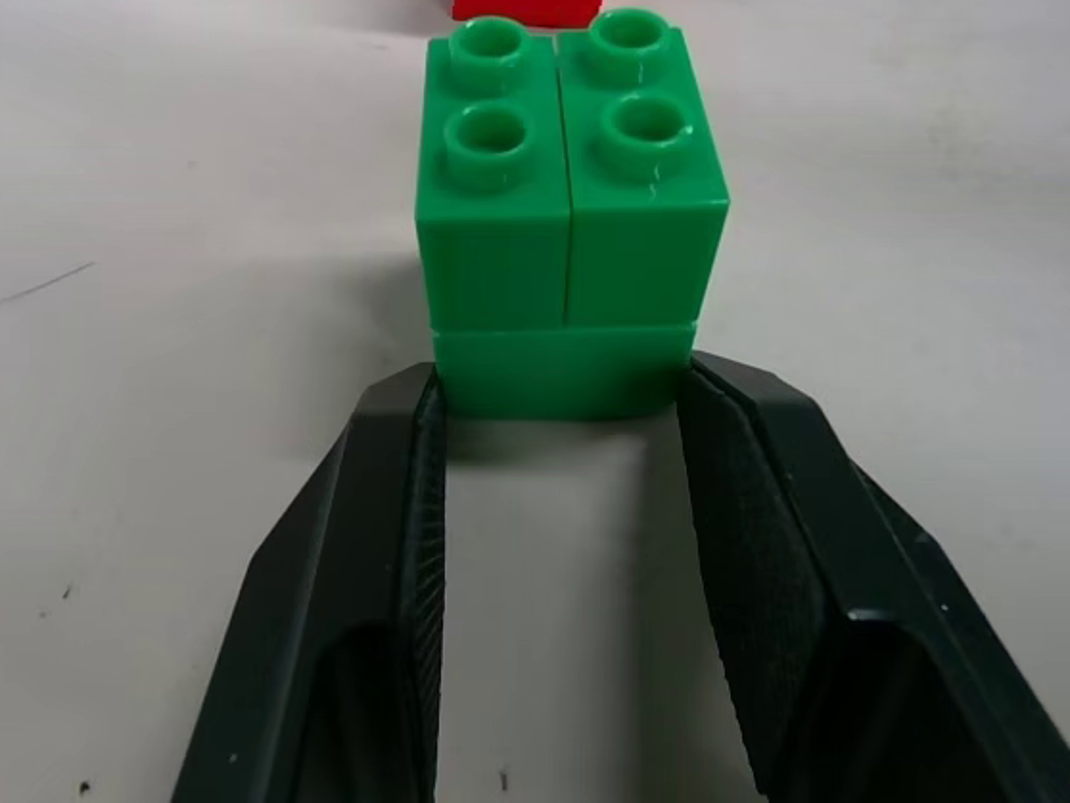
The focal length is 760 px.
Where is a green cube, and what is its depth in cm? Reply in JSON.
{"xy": [489, 184], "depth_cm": 8.1}
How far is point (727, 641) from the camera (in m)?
0.081
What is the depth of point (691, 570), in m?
0.090
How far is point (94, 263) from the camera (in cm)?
12.1
